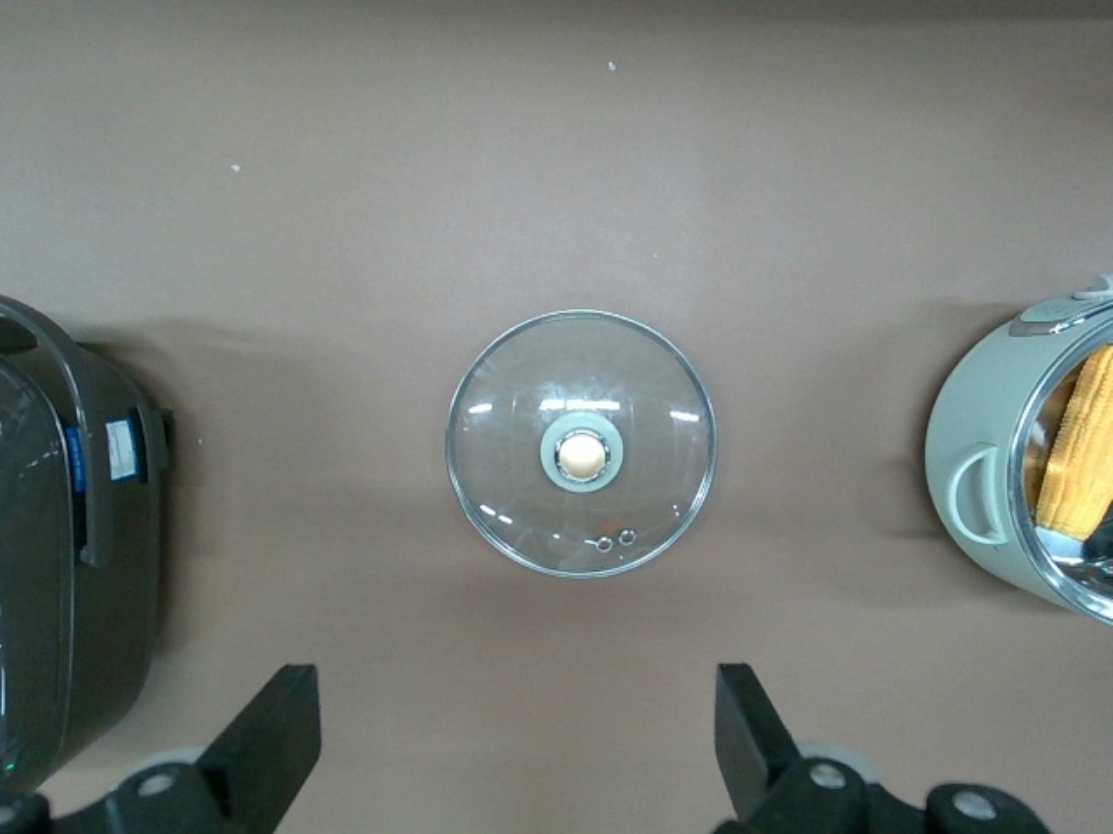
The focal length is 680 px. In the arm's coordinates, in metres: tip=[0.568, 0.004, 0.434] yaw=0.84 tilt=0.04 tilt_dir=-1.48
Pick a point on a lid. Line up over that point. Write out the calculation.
Lid: at (581, 421)
Where the gripper would land: (564, 442)
Gap right in the picture ≈ 0.014 m
Gap up in the picture ≈ 0.015 m
Picture right, in the arm's axes = (cos(yaw), sin(yaw)) = (cos(0.84), sin(0.84)) = (0.667, 0.745)
Picture up, in the arm's axes = (-sin(yaw), cos(yaw)) = (-0.745, 0.667)
Move = gap right × picture right + gap up × picture up = 0.014 × (0.667, 0.745) + 0.015 × (-0.745, 0.667) = (-0.002, 0.020) m
New position = tip + move = (0.568, 0.004) + (-0.002, 0.020) = (0.566, 0.024) m
Length of the move = √((-0.002)² + 0.020²) = 0.02010 m
Already lined up (within 0.02 m)? 0.02010 ≥ 0.02, so no
